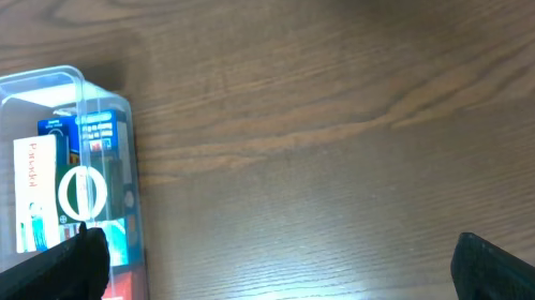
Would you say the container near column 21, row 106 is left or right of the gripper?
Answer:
left
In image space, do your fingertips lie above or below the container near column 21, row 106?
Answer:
below
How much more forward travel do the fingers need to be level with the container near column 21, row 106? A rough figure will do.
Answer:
11 in
